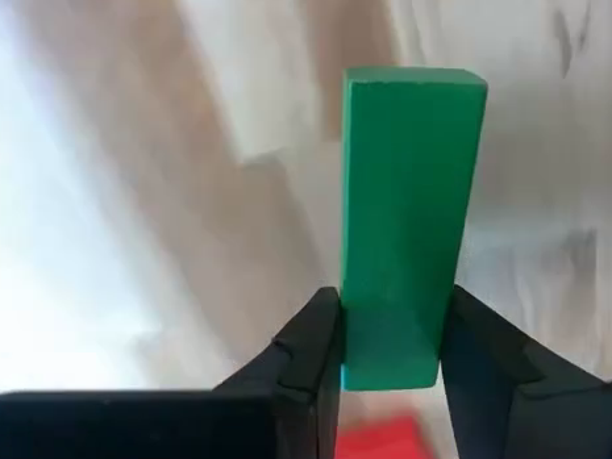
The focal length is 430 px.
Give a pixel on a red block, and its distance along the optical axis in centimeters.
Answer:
(382, 445), 13.6 centimeters

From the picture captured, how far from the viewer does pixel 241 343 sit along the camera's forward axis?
139 mm

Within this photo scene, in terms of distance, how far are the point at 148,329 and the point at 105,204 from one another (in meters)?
0.042

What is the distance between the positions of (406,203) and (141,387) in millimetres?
120

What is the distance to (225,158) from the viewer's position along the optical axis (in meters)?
0.114

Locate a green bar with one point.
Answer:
(408, 218)

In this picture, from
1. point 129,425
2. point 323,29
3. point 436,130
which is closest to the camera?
point 129,425

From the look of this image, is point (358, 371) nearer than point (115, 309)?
Yes

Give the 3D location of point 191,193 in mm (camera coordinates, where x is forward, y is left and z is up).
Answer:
(119, 31, 10)

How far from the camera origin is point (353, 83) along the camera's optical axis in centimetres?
7.2

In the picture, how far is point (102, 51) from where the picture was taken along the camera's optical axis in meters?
0.107

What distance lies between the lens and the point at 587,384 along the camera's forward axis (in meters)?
0.058

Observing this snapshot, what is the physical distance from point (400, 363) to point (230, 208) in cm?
6.1

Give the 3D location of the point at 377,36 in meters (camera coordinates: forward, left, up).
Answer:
(0.097, -0.016, 0.044)

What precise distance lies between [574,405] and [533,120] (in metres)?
0.073

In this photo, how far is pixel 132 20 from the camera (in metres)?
0.103

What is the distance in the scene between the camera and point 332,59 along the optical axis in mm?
100

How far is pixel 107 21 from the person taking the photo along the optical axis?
10.4 centimetres

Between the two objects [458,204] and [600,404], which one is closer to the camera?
[600,404]
